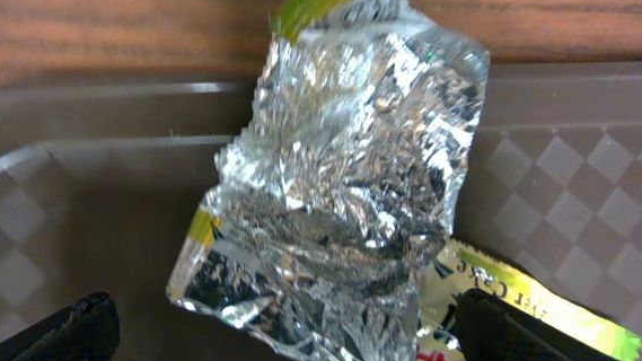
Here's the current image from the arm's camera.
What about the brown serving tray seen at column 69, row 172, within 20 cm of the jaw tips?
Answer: Yes.
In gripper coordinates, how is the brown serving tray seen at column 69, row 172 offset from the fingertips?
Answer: 6.5 cm left, 2.6 cm up and 3.0 cm forward.
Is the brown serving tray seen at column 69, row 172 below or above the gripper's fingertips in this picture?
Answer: Above.
